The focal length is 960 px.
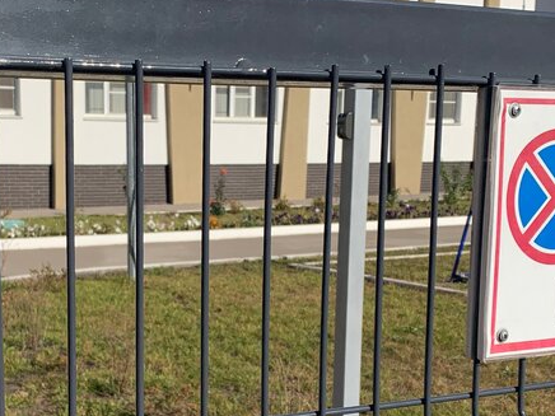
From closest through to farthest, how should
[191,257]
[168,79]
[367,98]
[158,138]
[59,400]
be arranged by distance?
[168,79] → [367,98] → [59,400] → [191,257] → [158,138]

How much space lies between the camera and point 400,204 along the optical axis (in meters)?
24.8

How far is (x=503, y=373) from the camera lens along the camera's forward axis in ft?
27.6

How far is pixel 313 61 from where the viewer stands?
5.07ft

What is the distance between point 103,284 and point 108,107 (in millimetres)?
14183

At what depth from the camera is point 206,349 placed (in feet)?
4.43

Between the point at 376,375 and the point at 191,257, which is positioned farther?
the point at 191,257

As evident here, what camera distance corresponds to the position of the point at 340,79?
1.57 meters

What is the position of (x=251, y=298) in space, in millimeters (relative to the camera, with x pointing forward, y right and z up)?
(11326, -312, -1074)

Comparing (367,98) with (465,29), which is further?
(367,98)

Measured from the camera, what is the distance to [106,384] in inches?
279

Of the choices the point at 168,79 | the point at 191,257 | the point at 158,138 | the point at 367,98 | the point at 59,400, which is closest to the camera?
the point at 168,79

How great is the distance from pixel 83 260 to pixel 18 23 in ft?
45.4

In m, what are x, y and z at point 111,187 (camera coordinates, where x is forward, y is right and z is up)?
(25.59, -4.47, 0.55)

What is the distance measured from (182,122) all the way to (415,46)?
24.0 metres

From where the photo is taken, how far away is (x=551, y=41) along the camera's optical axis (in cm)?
180

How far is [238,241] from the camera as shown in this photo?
18.1 m

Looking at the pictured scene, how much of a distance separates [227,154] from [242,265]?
12.5 m

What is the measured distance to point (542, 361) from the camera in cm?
870

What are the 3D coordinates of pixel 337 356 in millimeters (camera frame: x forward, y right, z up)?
(3443, 217, -537)

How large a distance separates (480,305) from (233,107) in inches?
1003

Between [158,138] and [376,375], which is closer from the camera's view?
[376,375]

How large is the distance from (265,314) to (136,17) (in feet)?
1.58
